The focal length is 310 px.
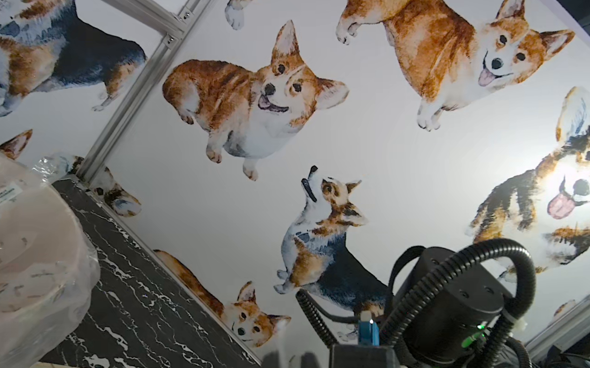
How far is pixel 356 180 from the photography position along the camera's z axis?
2.348 ft

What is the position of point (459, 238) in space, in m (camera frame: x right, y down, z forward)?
(0.363, 0.115, 0.690)

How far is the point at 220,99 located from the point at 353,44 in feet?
1.057

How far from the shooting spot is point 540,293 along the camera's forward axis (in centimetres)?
67.0

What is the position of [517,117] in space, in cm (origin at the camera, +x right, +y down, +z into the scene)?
(45.8, -12.6, 65.1)

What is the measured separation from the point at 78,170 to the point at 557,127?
1.083 m

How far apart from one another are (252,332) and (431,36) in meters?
0.768

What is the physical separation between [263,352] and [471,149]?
0.673 m

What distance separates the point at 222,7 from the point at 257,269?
1.916 ft

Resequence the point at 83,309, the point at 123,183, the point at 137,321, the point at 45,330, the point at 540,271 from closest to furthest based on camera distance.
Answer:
the point at 45,330 → the point at 83,309 → the point at 137,321 → the point at 540,271 → the point at 123,183

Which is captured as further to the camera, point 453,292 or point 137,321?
point 137,321

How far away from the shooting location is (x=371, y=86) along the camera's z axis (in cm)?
69.3

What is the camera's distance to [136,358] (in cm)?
52.1

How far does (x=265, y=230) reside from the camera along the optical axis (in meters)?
0.759

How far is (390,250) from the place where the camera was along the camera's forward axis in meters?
0.717

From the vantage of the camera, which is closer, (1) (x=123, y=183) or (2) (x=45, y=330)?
(2) (x=45, y=330)

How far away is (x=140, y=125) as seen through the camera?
2.544 feet

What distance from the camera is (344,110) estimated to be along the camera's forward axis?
706mm

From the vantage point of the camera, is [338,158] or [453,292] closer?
[453,292]

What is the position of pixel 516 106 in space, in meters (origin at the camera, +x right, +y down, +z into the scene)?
(0.454, -0.147, 0.650)

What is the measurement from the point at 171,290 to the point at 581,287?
2.888 feet

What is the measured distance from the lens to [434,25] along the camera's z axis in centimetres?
66.2

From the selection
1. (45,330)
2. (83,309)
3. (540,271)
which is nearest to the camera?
(45,330)
